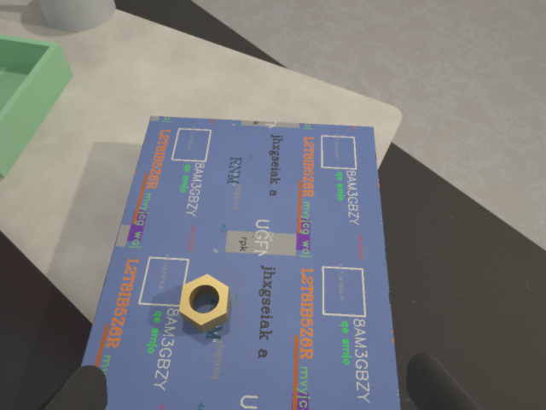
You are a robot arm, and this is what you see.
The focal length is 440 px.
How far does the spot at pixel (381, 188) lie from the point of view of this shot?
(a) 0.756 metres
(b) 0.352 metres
b
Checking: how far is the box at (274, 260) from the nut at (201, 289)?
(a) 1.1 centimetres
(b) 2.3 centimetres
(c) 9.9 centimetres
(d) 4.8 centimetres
d
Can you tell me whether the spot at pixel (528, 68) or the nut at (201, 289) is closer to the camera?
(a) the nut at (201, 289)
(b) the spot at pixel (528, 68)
a
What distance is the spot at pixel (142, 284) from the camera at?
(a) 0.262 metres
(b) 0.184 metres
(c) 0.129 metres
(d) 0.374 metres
a
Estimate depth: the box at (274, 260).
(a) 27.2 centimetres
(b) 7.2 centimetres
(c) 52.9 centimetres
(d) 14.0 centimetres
a
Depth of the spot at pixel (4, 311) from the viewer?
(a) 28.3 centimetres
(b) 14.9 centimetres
a
